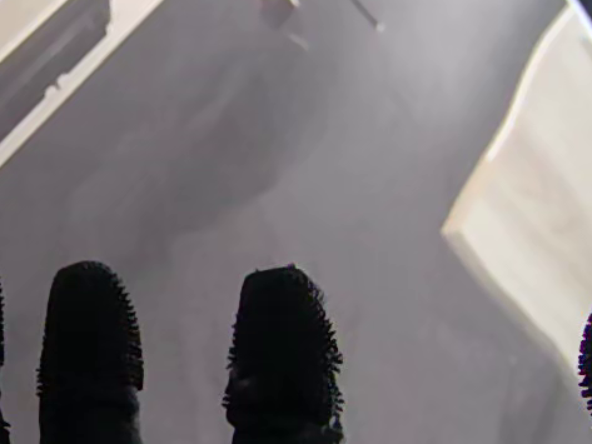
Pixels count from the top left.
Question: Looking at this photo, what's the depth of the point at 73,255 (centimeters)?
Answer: 55.7 cm

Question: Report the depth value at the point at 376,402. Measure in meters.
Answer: 0.765 m

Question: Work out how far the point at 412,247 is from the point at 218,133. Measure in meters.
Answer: 0.282 m

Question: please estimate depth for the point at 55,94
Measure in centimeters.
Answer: 58.1 cm

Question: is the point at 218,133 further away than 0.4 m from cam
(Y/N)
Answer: Y

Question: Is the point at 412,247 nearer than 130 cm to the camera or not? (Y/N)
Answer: Y

